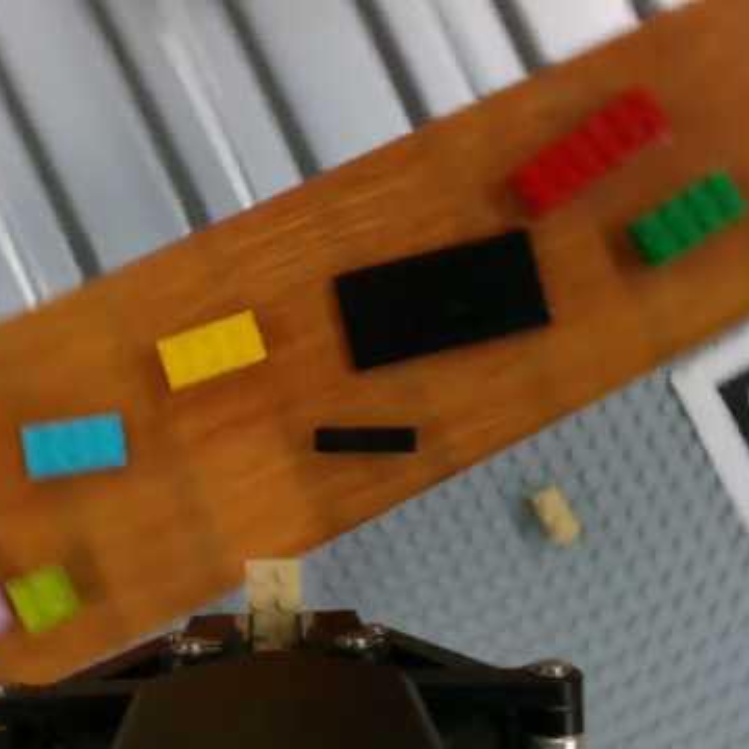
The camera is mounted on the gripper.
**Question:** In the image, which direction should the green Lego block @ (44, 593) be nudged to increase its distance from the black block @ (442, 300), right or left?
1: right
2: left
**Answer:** 2

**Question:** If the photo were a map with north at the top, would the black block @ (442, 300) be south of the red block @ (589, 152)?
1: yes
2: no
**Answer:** 1

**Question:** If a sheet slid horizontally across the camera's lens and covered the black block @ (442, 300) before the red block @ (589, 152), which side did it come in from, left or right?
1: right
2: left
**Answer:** 2

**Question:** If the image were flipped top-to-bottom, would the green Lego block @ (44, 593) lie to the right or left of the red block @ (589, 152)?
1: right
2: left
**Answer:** 2

